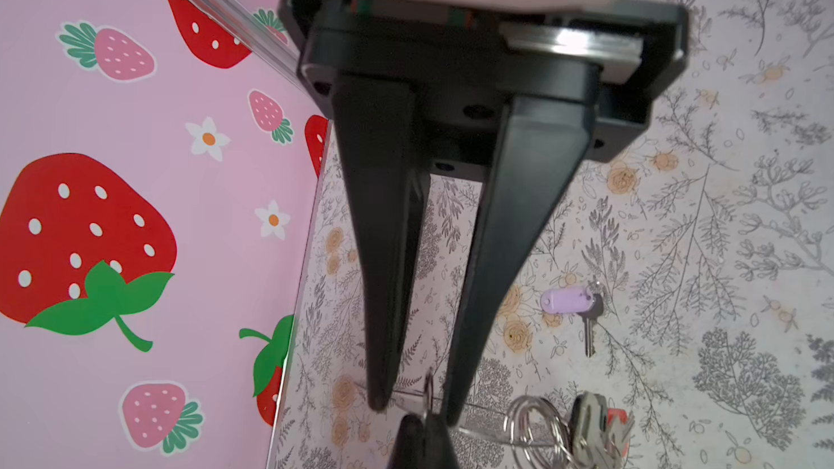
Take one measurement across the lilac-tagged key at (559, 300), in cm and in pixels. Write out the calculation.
True size ≈ 4.8 cm
Endpoints: (540, 300), (593, 300)
Apparent size = 593 - 540 = 53 px
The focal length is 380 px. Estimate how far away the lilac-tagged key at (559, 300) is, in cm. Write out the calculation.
Distance from the camera = focal length * true size / apparent size = 380 * 4.8 / 53 = 34.4 cm
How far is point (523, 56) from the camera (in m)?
0.090
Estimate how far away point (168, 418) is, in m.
0.457
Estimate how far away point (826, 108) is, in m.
0.303
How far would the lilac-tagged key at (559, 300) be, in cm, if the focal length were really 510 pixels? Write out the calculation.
Distance from the camera = focal length * true size / apparent size = 510 * 4.8 / 53 = 46.2 cm
